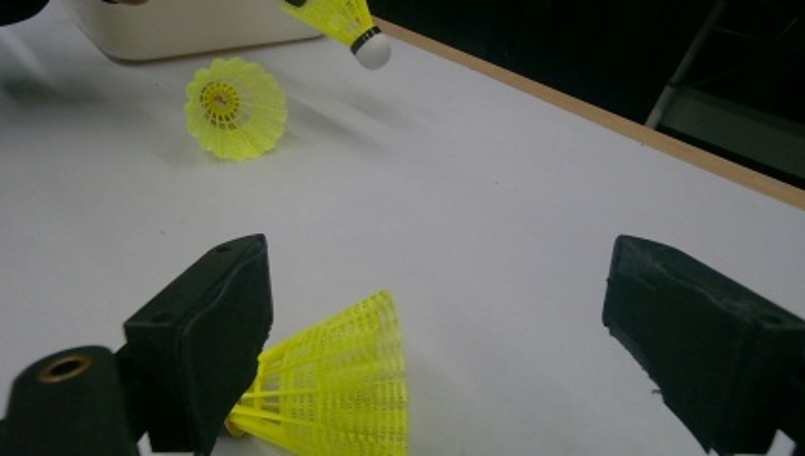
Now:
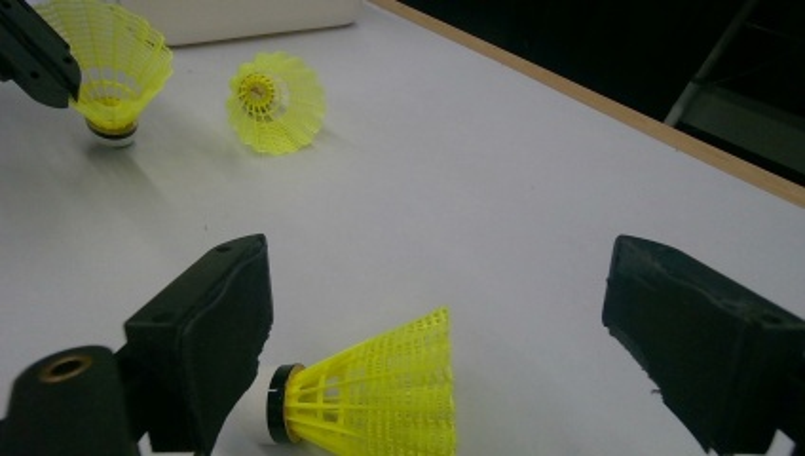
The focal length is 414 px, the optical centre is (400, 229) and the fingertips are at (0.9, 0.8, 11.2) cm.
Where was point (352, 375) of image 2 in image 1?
[291, 362]
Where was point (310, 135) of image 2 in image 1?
[273, 140]
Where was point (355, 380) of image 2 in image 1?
[296, 368]
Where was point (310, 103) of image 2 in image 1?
[272, 108]
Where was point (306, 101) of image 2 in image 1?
[268, 107]
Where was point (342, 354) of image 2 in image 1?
[284, 343]
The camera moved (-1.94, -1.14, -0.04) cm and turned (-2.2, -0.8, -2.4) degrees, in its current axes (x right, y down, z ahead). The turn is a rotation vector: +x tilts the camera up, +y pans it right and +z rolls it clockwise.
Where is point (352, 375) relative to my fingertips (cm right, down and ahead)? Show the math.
In image 1: (291, 362)
Lens distortion: small
Without the rotation = (291, 362) rotated by (2.2, 0.8, 2.4) degrees = (293, 340)
Parallax in x = 293 - 352 = -59 px
Pixels from centre = 293 - 400 = -107 px
Depth = (focal length * move right - pixels from centre * move ahead) / parallax = (414 * (-1.94) - (-107) * (-0.04)) / (-59) = (-803.16 - 4.28) / (-59) = -807.44 / (-59) = 13.7 cm
Right of the camera = (x - centre x) * depth / focal length = (352 - 400) * 13.7 / 414 = -1.6 cm
Down from the camera = (y - centre y) * depth / focal length = (375 - 229) * 13.7 / 414 = 4.8 cm
From the fingertips = (right, down, depth) - fingertips = (-1.6, 4.8, 13.7) - (0.9, 0.8, 11.2) = (-2.5, 4.0, 2.5) cm
Between the fingers? no
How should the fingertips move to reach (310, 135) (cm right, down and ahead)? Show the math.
In image 1: (273, 140)
Lens distortion: small
Without the rotation = (273, 140) rotated by (2.2, 0.8, 2.4) degrees = (282, 118)
Parallax in x = 282 - 310 = -28 px
Pixels from centre = 282 - 400 = -118 px
Depth = (focal length * move right - pixels from centre * move ahead) / parallax = (414 * (-1.94) - (-118) * (-0.04)) / (-28) = (-803.16 - 4.72) / (-28) = -807.88 / (-28) = 28.9 cm
Right of the camera = (x - centre x) * depth / focal length = (310 - 400) * 28.9 / 414 = -6.3 cm
Down from the camera = (y - centre y) * depth / focal length = (135 - 229) * 28.9 / 414 = -6.6 cm
From the fingertips = (right, down, depth) - fingertips = (-6.3, -6.6, 28.9) - (0.9, 0.8, 11.2) = (-7.2, -7.4, 17.7) cm
Between the fingers? no
